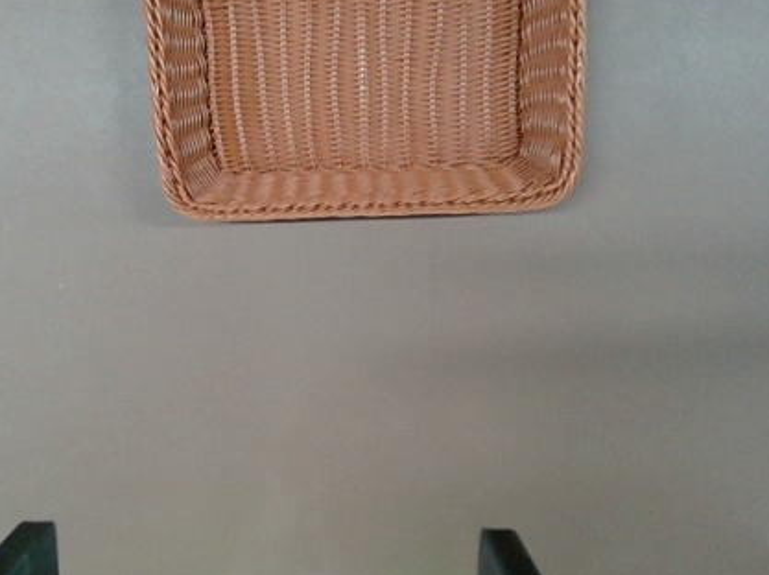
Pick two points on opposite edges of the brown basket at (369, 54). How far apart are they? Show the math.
Real size ~ 34.3 cm
Edges: (149, 64), (582, 46)
Apparent size = sqrt((582 - 149)**2 + (64 - 46)**2) = 433 px
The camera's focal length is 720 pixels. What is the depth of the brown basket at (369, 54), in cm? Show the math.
Depth = focal length * real size / apparent size = 720 * 34.3 / 433 = 57.0 cm
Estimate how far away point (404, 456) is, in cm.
69.8
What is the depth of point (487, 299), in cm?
66.4
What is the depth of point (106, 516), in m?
0.719
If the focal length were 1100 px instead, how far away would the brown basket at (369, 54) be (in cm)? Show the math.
Depth = focal length * real size / apparent size = 1100 * 34.3 / 433 = 87.1 cm
